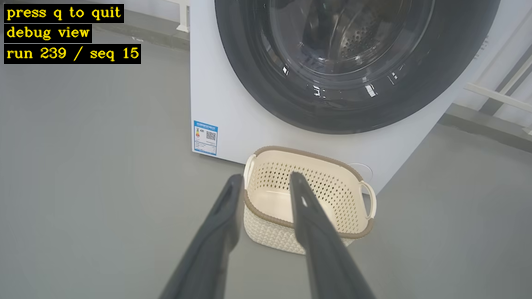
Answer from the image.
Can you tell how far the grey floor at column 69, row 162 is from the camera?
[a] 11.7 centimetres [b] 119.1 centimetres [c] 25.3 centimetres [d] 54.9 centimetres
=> d
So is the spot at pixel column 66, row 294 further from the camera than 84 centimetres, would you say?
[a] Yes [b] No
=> b
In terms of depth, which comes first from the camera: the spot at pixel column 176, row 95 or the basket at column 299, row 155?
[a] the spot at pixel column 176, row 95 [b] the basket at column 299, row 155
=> b
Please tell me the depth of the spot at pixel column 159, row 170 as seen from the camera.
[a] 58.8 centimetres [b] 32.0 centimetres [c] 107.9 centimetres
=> a
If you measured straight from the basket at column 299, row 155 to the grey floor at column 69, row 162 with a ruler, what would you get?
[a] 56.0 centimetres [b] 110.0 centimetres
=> a
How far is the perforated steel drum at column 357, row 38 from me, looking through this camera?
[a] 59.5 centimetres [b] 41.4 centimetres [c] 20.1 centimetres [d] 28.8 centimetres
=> b
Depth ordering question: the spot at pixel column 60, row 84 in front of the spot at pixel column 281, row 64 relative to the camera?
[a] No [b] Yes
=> a
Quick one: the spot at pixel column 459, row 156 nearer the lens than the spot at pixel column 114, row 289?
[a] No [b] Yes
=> a
